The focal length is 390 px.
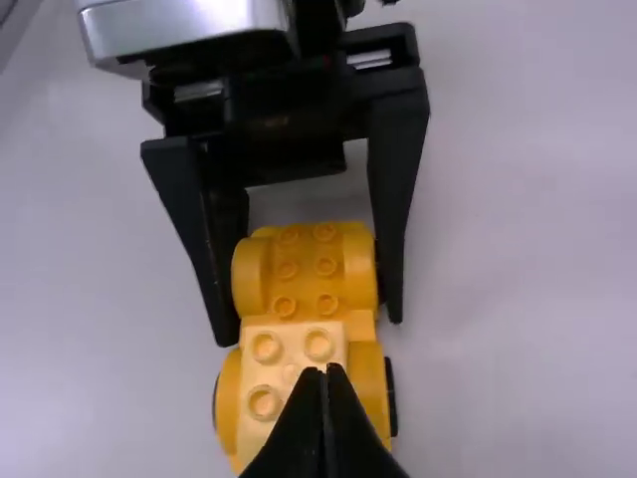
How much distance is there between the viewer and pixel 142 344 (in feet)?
0.573

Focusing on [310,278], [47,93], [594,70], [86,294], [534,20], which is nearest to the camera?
[310,278]

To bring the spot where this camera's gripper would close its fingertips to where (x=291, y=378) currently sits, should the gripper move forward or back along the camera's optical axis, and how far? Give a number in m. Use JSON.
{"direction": "forward", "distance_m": 0.028}

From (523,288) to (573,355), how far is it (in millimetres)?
31

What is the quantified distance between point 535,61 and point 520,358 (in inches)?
7.22

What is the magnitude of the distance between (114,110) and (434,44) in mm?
221

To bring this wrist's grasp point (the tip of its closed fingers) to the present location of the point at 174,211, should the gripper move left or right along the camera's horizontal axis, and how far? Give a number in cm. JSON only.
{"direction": "left", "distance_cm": 5.1}

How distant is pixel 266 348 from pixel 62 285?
5.23 inches

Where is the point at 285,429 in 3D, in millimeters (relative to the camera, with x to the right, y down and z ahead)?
(-6, 30, 64)

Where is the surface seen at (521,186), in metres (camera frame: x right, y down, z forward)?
(0.098, -0.028, 0.189)

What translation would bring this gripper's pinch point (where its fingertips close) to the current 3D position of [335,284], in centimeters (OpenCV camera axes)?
(0.5, -2.0, 4.9)

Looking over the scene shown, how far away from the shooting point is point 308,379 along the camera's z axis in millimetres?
82

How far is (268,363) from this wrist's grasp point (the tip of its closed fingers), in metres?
0.036

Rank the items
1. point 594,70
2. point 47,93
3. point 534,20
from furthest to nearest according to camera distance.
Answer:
1. point 47,93
2. point 534,20
3. point 594,70

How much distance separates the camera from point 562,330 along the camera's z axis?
152 mm

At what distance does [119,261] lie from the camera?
0.656 ft

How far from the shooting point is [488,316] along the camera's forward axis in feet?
0.522

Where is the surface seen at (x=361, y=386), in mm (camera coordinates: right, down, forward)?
(13, 44, 120)

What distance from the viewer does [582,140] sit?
19.8 centimetres

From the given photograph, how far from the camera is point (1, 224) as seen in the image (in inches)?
8.88

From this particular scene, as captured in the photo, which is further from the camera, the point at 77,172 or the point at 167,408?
the point at 77,172

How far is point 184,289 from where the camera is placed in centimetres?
18.6

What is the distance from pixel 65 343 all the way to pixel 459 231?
0.191m

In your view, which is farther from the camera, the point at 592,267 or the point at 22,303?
the point at 22,303

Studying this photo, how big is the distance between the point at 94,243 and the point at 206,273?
0.107 m

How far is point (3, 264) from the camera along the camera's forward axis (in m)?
0.210
